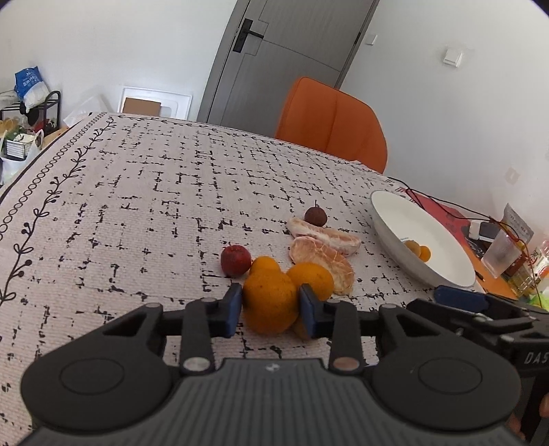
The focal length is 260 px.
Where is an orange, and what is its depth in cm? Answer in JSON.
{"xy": [271, 305], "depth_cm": 14.3}
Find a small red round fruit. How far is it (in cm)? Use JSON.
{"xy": [235, 256], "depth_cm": 18.9}
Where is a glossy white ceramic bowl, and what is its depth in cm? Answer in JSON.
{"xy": [399, 219], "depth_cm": 38.5}
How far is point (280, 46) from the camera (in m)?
1.339
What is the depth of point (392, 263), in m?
0.297
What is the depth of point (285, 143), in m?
0.516
